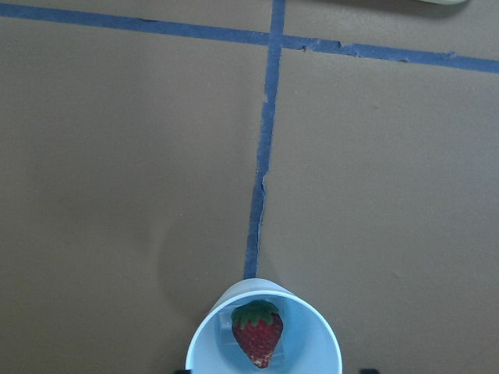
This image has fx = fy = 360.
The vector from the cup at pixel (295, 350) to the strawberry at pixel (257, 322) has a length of 31 millimeters.
